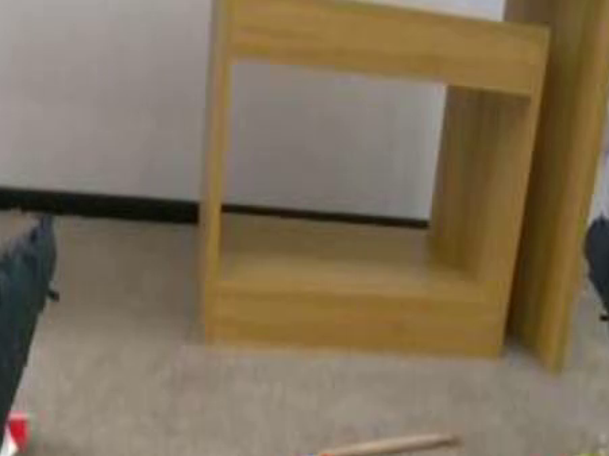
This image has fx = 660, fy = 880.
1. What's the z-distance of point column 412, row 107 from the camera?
It's 177.0 cm away.
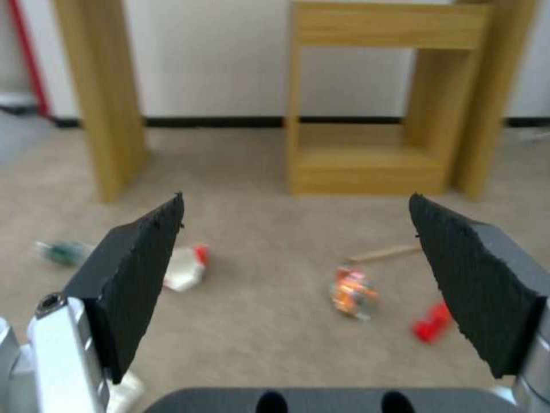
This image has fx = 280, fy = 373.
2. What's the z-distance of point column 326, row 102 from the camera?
It's 147.2 cm away.
